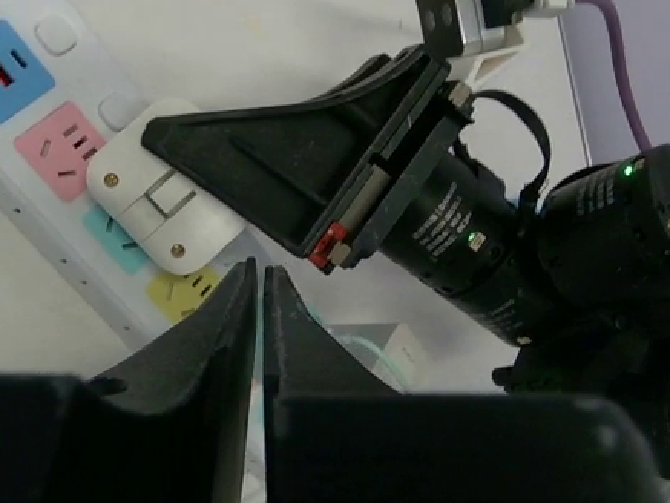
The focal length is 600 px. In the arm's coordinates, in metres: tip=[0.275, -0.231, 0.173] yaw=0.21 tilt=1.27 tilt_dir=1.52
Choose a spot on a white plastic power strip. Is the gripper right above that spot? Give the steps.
White plastic power strip: pixel (6, 75)
Going straight down, the gripper lands at: (40, 322)
Offset right in the picture ≈ -0.037 m
Offset up in the picture ≈ 0.094 m
Picture right, in the arm's axes = (cos(yaw), sin(yaw)) = (cos(0.21), sin(0.21)) = (0.978, 0.208)
Picture up, in the arm's axes = (-sin(yaw), cos(yaw)) = (-0.208, 0.978)
Move = offset right * picture right + offset up * picture up = -0.037 * (0.978, 0.208) + 0.094 * (-0.208, 0.978) = (-0.056, 0.084) m
Goal = tip + move = (0.275, -0.231) + (-0.056, 0.084) = (0.219, -0.147) m
Length of the move = sqrt((-0.056)^2 + 0.084^2) = 0.101 m
Lined up (within 0.02 m)? 0.101 >= 0.02, so no
